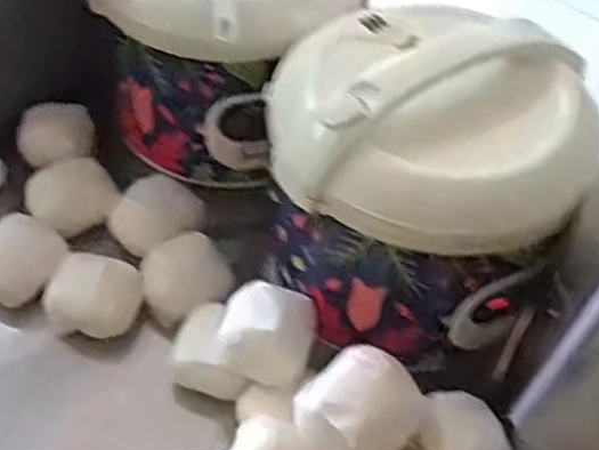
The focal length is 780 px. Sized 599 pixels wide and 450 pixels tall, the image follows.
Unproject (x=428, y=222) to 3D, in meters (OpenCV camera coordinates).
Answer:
(0.085, -0.003, 0.525)

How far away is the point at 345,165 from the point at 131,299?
9.57 inches

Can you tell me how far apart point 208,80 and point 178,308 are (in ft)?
0.672

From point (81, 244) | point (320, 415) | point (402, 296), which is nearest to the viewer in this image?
point (320, 415)

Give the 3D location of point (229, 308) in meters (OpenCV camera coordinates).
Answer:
(-0.057, 0.068, 0.635)

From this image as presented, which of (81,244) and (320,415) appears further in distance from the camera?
(81,244)

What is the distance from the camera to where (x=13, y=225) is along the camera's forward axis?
71.0 centimetres

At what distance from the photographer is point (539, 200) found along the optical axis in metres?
0.529

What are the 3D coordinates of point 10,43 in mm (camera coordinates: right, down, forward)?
(-290, -181, 755)

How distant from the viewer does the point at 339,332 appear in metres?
0.640

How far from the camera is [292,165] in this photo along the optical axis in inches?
21.91

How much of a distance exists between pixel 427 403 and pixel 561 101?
23.9 cm

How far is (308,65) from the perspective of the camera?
0.601 m

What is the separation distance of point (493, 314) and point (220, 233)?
0.292 meters

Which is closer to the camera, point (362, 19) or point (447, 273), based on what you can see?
point (447, 273)

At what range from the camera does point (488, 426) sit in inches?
22.12

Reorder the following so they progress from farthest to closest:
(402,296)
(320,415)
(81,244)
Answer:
1. (81,244)
2. (402,296)
3. (320,415)

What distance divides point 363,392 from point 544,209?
0.173 metres

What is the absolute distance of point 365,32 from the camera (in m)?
0.615

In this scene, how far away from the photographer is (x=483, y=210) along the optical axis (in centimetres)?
52.4

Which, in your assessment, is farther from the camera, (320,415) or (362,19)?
(362,19)

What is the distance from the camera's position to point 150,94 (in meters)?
0.707

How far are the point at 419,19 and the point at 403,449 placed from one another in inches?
13.01
